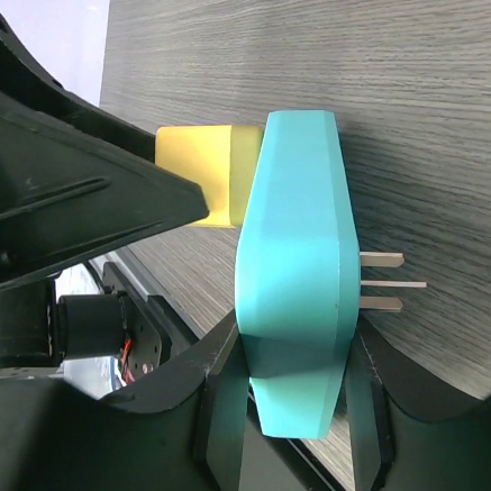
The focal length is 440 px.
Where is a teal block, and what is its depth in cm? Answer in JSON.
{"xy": [297, 258], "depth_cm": 10.9}
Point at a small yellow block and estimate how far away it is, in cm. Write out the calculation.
Pixel: (214, 156)
Opposite edges: (208, 126), (208, 226)
Size in pixels = 226 - 126 = 100 px
Actual size ≈ 4.1 cm
Depth = focal length · actual size / size in pixels = 440 · 4.1 / 100 = 18.0 cm
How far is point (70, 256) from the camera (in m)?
0.16
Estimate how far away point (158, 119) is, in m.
0.41
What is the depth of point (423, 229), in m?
0.18
